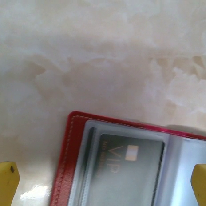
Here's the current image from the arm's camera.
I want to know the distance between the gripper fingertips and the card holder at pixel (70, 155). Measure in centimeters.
approx 3.7 cm

